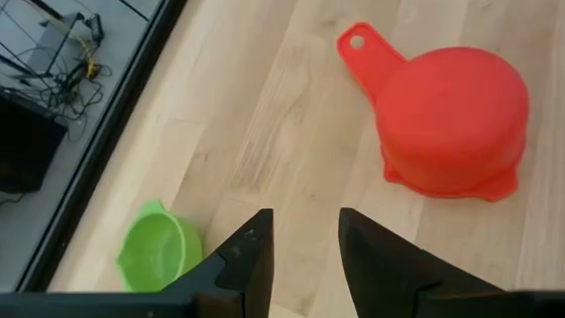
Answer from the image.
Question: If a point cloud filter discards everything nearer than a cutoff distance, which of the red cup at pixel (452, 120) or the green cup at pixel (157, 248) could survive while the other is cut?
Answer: the green cup

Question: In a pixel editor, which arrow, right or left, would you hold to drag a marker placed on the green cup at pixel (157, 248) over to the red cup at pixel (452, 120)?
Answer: right

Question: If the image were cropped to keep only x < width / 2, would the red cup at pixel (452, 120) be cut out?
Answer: yes

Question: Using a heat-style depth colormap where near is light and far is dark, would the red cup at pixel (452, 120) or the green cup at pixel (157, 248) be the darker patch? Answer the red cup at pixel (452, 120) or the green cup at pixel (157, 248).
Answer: the green cup

